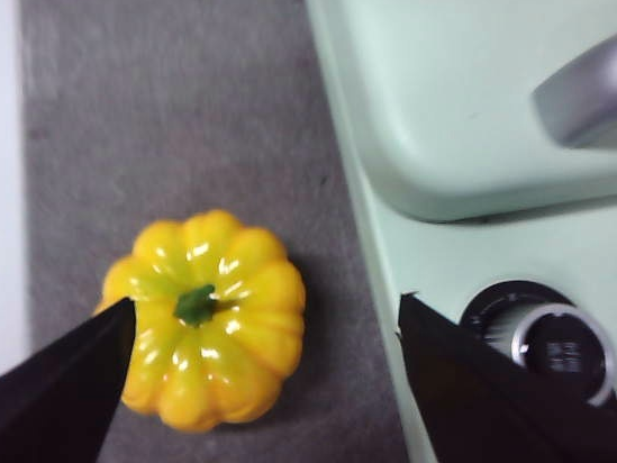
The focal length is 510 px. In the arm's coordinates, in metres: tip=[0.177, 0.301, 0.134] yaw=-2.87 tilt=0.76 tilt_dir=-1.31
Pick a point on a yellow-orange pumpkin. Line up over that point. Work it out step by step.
Yellow-orange pumpkin: pixel (207, 317)
Spot straight below the gripper: (265, 338)
Offset right in the image ~ -0.020 m
Offset up in the image ~ 0.008 m
Image right, in the arm's axes = (cos(yaw), sin(yaw)) = (cos(-2.87), sin(-2.87)) = (-0.963, -0.268)
Image up, in the arm's axes = (-sin(yaw), cos(yaw)) = (0.268, -0.963)
Move = offset right * image right + offset up * image up = -0.020 * (-0.963, -0.268) + 0.008 * (0.268, -0.963) = (0.021, -0.002) m
Goal = tip + move = (0.177, 0.301) + (0.021, -0.002) = (0.198, 0.299) m
Distance to move = sqrt(0.021**2 + (-0.002)**2) = 0.021 m
Already lined up (within 0.02 m)? 0.021 >= 0.02, so no
